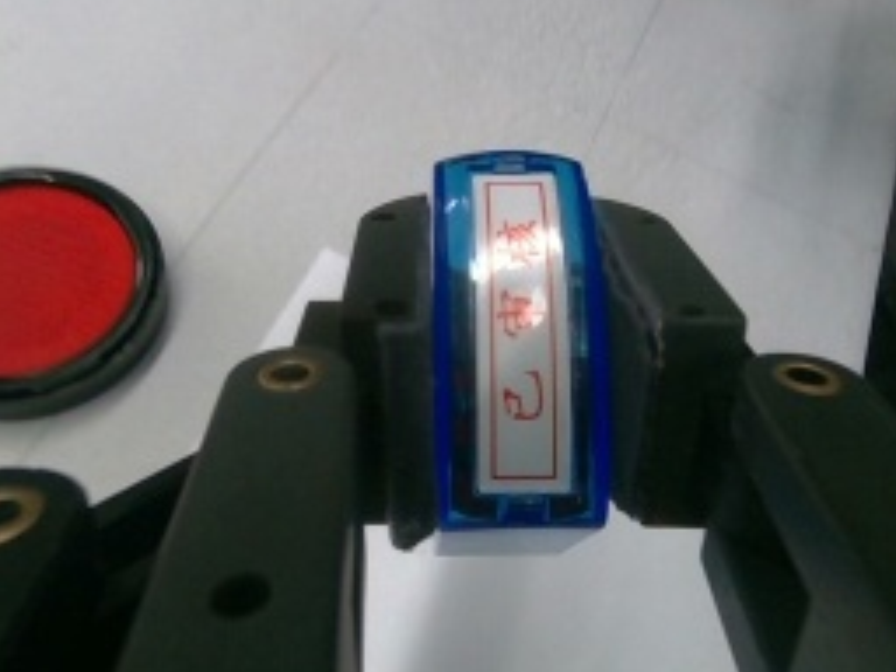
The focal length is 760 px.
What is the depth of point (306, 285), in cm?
21.6
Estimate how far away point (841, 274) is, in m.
0.255
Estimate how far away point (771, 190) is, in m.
0.266
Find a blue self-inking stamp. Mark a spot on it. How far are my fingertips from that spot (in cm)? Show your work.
Where the fingertips would meet: pixel (488, 303), depth ≈ 10.8 cm
Blue self-inking stamp: pixel (519, 271), depth ≈ 8.4 cm
Forward = object depth - fingertip depth = 8.4 - 10.8 = -2.4 cm
Right of the fingertips ≈ 0.2 cm
Down from the fingertips ≈ -0.3 cm
Straight-line distance = sqrt(forward^2 + right^2 + down^2) = sqrt((-2.4)^2 + 0.2^2 + (-0.3)^2) = 2.4 cm
